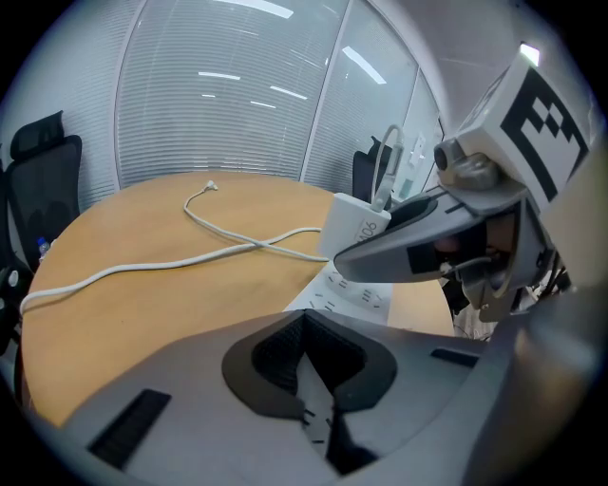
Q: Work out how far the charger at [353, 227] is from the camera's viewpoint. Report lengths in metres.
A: Around 0.108 meters.
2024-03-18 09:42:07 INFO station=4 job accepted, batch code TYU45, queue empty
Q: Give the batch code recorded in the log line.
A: TYU45
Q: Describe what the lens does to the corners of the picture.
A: darkens them to black
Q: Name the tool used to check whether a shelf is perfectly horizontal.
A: a spirit level
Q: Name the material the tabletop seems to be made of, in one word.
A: wood
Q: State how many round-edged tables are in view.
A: just one
